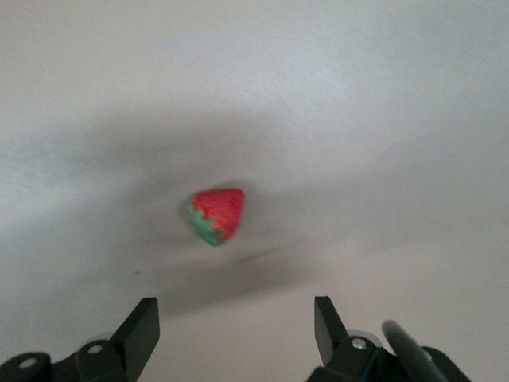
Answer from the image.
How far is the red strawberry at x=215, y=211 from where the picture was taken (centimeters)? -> 18.5
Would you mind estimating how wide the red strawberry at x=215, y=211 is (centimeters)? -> 3.2
